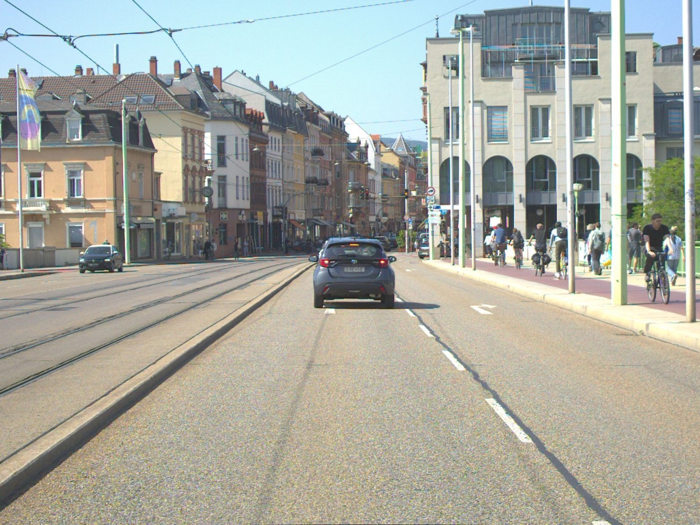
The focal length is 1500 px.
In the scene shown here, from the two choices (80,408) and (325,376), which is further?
(325,376)

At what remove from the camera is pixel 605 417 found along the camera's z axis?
12564mm

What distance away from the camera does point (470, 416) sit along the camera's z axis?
41.4 feet

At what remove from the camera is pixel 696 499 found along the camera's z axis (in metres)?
8.67

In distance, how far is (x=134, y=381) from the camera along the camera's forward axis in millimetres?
14479

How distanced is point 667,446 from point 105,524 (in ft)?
15.0

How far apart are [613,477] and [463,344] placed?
37.1 feet

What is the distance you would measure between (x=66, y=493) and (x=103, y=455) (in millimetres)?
1550

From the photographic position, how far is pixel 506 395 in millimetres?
14195

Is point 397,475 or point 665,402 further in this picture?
point 665,402

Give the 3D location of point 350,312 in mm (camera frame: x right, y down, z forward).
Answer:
(8, 976, 29684)

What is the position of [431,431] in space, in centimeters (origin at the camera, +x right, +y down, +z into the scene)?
(63, 130, 1161)

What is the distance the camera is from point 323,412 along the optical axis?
12872mm

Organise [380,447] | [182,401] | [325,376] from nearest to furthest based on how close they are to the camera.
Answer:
[380,447] < [182,401] < [325,376]

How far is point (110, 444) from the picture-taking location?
10.8m

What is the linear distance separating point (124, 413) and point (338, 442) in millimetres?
2213

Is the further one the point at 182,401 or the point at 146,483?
the point at 182,401

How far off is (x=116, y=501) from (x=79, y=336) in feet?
44.1

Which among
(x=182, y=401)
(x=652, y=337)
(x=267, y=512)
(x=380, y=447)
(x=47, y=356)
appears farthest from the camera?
(x=652, y=337)

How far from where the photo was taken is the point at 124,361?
17.0 meters

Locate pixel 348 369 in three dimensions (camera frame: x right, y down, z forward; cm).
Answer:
(-1, 120, 1690)

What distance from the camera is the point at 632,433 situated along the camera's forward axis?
11.5 m

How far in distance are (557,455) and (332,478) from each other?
183 cm
